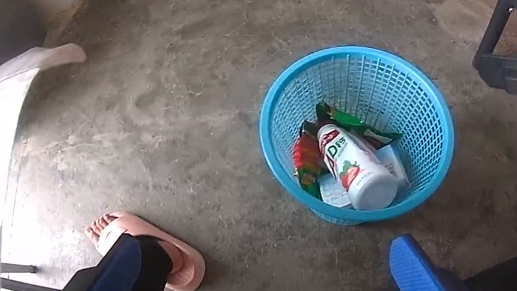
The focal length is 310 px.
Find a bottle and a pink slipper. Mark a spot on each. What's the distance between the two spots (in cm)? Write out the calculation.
Bottle: pixel (371, 188), depth ≈ 37.1 cm
Pink slipper: pixel (184, 279), depth ≈ 51.5 cm
Gap across the image ≈ 33.3 cm
Depth gap = 51.5 − 37.1 = 14.4 cm
Total distance = √(gap across the image² + depth gap²) = √(33.3² + 14.4²) = 36.3 cm
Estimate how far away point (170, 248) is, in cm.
53.2
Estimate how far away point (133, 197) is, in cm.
63.7
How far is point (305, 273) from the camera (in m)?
0.519
